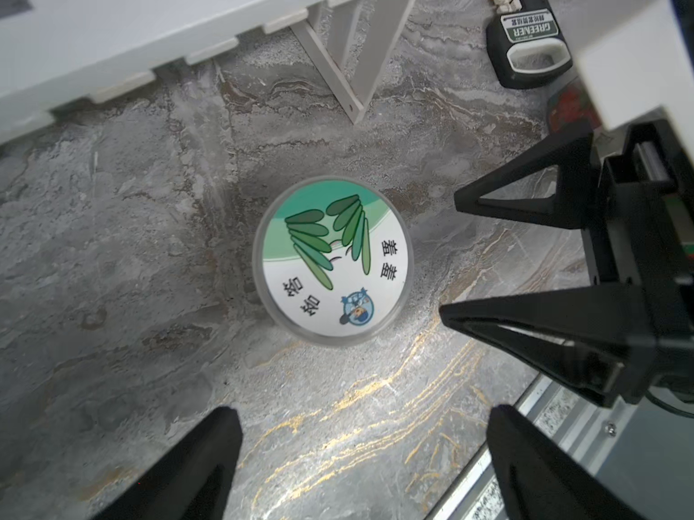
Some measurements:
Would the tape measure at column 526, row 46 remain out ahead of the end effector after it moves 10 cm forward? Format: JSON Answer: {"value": true}
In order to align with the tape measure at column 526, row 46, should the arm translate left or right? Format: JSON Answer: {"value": "right"}
